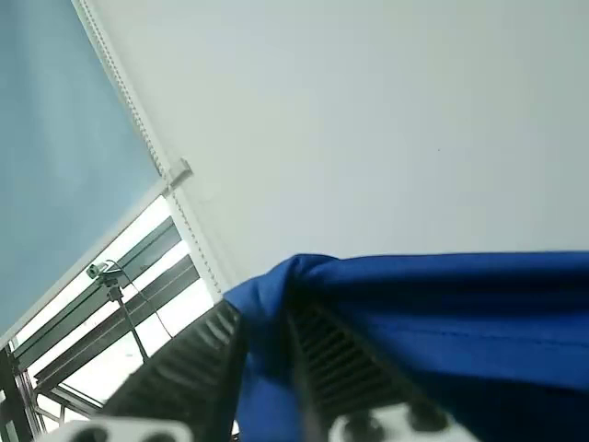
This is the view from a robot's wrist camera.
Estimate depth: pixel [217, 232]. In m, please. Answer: Approximately 0.731 m.
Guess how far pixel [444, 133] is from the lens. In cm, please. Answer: Depth: 56.2 cm.
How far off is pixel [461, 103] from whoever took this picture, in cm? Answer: About 54.9 cm.
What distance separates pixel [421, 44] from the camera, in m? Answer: 0.567 m.
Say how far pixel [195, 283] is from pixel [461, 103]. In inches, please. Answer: 28.5 in
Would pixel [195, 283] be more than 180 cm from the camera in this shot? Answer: Nope.
